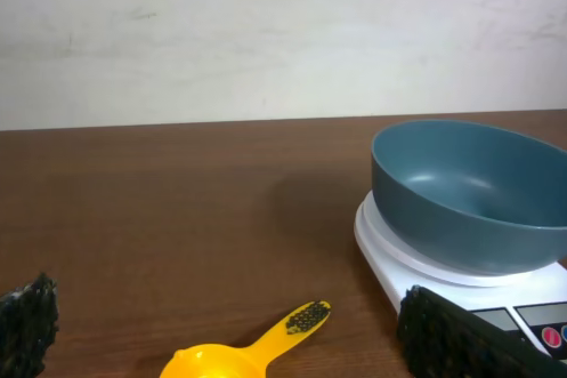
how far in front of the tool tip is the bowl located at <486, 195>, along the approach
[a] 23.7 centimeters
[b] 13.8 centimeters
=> [a] 23.7 centimeters
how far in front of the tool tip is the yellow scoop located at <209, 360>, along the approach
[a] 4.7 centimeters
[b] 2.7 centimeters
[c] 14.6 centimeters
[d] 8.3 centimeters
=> [d] 8.3 centimeters
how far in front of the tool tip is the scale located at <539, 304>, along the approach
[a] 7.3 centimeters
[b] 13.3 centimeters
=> [b] 13.3 centimeters
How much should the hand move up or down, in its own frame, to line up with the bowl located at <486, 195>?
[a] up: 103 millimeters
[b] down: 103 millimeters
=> [b] down: 103 millimeters
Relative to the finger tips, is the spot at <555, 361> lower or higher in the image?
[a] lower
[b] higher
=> [a] lower
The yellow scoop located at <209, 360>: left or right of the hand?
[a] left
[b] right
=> [a] left
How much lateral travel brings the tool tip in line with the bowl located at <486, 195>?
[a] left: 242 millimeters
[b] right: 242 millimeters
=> [b] right: 242 millimeters
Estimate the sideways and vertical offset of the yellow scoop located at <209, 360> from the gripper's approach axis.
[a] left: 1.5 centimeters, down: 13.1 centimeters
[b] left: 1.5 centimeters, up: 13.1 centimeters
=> [a] left: 1.5 centimeters, down: 13.1 centimeters
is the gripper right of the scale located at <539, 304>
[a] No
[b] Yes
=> [a] No
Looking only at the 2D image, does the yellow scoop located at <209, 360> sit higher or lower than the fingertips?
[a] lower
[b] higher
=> [a] lower
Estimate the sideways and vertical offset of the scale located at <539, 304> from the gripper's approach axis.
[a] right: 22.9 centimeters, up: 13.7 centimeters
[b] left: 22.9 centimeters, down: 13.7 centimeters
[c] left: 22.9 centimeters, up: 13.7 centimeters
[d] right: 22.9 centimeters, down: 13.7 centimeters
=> [d] right: 22.9 centimeters, down: 13.7 centimeters
